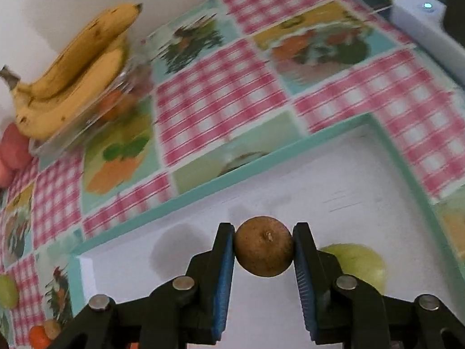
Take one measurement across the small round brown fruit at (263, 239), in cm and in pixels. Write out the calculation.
True size ~ 2.5 cm
Edge pixels: (263, 216), (263, 276)
Apparent size = 276 - 216 = 60 px
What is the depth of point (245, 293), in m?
0.177
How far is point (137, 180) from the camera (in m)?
0.241
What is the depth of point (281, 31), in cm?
27.7
